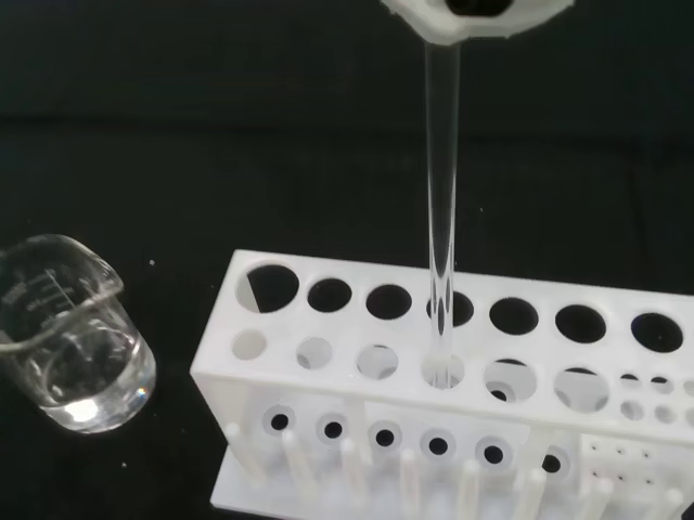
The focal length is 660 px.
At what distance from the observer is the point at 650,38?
0.55 metres

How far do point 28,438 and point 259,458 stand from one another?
13.8 centimetres

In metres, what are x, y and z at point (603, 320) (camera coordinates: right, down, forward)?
(0.112, 0.026, 0.295)

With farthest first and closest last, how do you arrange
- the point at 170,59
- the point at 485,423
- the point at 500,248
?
1. the point at 170,59
2. the point at 500,248
3. the point at 485,423

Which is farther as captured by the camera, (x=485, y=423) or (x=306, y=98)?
(x=306, y=98)

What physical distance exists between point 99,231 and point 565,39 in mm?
402

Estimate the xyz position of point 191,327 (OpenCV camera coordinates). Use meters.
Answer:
(-0.099, 0.042, 0.415)

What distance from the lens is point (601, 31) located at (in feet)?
1.84

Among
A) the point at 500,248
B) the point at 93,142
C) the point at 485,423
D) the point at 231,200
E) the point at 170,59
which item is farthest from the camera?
the point at 170,59

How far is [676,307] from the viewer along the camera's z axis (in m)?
0.29

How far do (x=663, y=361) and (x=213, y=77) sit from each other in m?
0.43

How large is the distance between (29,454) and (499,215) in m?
0.32

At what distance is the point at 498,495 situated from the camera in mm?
332

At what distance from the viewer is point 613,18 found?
1.866 ft

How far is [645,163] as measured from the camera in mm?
467

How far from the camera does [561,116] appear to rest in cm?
50.2

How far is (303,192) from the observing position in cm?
47.7

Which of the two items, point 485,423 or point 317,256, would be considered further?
point 317,256

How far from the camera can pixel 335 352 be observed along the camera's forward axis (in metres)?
0.29

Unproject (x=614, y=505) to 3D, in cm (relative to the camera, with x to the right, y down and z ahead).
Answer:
(12.6, 11.7, 32.0)

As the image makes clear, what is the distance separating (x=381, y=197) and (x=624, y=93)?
210 mm

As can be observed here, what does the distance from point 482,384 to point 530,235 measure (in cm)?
18.3
